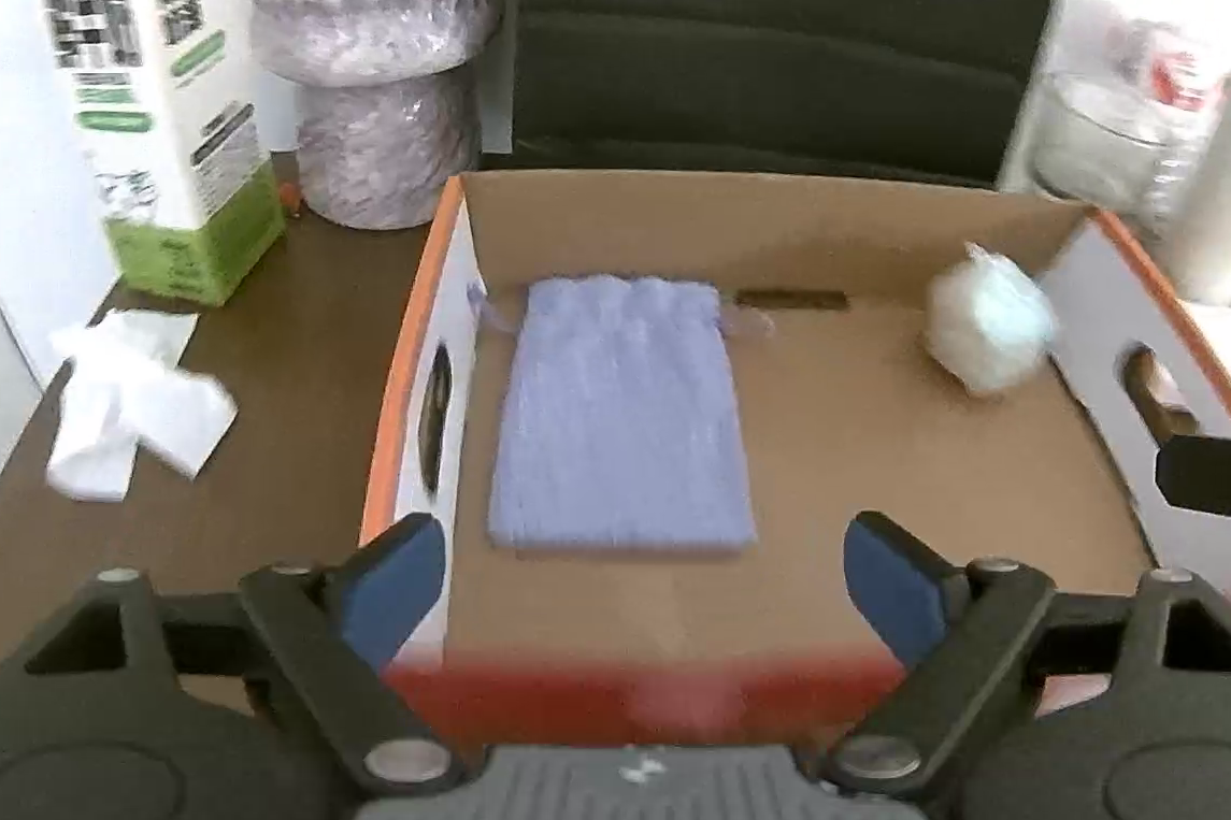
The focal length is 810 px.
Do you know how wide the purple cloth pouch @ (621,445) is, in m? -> about 0.096m
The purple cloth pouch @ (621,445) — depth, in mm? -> about 313mm
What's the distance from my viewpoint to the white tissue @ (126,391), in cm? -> about 29.6cm
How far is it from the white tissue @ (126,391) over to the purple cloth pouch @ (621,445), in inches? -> about 8.6in
